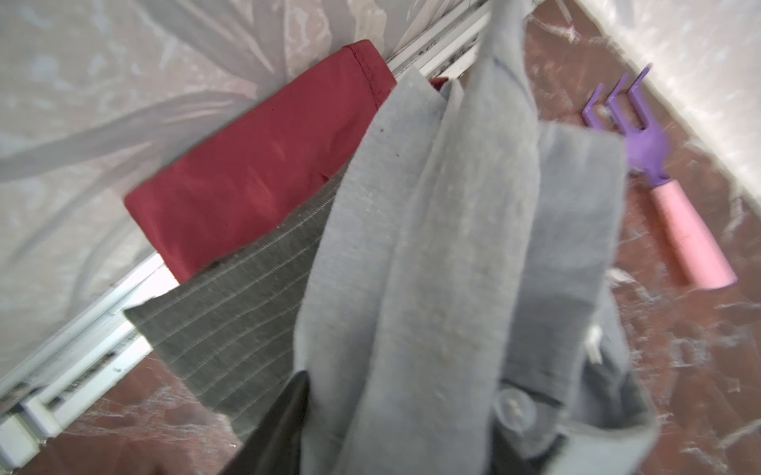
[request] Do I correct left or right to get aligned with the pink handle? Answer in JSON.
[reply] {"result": "right"}
